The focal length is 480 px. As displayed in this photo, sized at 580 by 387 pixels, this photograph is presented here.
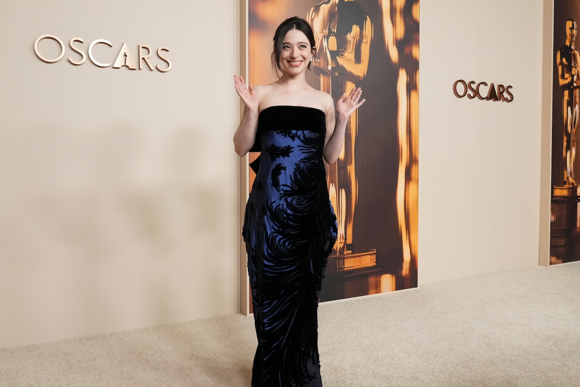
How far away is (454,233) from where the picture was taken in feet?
13.7

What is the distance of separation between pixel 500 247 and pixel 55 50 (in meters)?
3.97

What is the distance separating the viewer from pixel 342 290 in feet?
11.7

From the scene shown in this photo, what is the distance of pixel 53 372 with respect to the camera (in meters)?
2.33

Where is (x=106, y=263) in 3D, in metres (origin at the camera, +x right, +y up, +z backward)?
(-1.11, -0.42, -2.89)

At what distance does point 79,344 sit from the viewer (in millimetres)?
2712

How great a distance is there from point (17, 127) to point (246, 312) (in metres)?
1.78

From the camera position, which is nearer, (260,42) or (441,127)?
(260,42)

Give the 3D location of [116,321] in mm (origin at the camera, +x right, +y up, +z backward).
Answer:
(-1064, -790, -2927)

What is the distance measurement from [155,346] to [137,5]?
2015mm

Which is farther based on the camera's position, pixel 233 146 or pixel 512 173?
pixel 512 173

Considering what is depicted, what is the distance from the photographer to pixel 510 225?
4.55 metres

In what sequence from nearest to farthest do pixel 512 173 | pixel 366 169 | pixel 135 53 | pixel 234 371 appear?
1. pixel 234 371
2. pixel 135 53
3. pixel 366 169
4. pixel 512 173

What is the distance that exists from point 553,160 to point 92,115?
163 inches

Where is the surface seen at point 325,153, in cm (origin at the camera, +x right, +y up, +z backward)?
(16, 18, -218)

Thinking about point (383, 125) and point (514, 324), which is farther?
point (383, 125)

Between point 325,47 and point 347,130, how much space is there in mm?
615

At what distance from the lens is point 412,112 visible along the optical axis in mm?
3845

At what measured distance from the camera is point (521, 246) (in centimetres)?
464

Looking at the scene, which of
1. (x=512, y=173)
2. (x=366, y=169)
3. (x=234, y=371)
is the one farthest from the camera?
(x=512, y=173)

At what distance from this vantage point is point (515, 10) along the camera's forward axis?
4.44 metres

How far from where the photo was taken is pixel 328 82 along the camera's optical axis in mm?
3456

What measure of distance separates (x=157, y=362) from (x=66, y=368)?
438mm
